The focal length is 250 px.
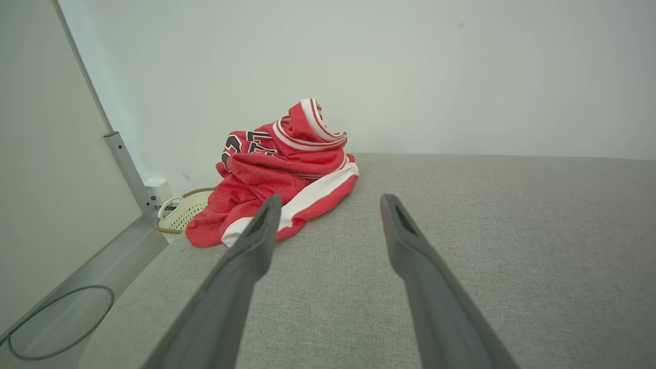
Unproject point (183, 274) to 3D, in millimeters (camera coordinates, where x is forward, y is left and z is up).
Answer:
(280, 160, -109)

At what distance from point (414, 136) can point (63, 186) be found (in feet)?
3.001

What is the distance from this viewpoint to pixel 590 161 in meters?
0.410

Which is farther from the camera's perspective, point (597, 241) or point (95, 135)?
point (95, 135)

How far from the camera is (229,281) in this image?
0.069 m

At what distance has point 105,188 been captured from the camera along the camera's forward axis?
72.9 centimetres

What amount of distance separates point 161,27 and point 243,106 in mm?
292

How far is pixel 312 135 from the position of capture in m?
0.351

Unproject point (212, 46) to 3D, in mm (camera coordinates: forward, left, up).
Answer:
(649, 294, 342)

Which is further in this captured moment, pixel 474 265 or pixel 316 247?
pixel 316 247

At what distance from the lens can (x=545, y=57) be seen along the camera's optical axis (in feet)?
1.680

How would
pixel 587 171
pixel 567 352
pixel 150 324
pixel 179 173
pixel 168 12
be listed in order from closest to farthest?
1. pixel 567 352
2. pixel 150 324
3. pixel 587 171
4. pixel 168 12
5. pixel 179 173

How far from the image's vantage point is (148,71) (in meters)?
0.714

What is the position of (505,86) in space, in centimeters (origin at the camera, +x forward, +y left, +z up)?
(55.1, -40.3, 20.4)

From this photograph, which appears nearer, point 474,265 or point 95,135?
point 474,265

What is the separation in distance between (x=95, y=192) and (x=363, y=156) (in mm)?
768

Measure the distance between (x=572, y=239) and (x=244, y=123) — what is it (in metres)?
0.712

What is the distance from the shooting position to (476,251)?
0.821 feet

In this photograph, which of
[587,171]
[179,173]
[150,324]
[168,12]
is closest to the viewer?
[150,324]

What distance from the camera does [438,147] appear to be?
637 mm

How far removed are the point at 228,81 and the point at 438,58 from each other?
1.746ft

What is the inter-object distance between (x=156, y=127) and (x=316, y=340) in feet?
2.757

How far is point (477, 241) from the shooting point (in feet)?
0.856
